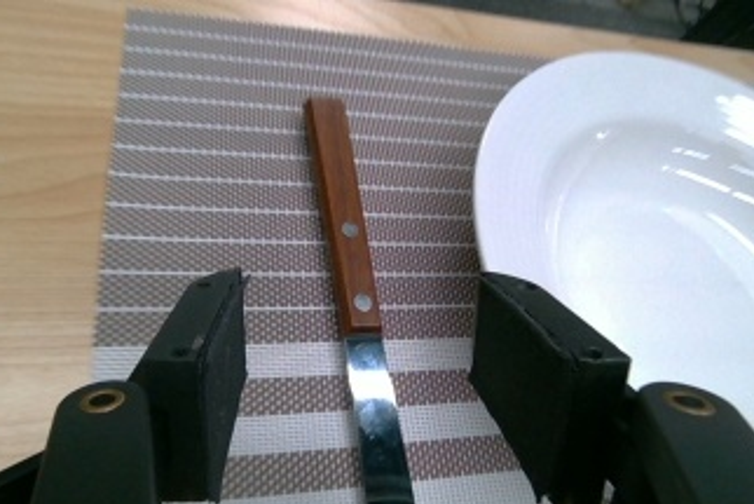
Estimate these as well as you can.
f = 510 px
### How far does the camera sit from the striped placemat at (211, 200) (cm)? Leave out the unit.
18.7

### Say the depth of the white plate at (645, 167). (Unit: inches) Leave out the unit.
8.7

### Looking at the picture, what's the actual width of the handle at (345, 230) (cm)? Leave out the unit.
1.4

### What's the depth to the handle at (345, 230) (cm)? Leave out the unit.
18.3

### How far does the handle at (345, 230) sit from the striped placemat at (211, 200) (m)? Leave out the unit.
0.050

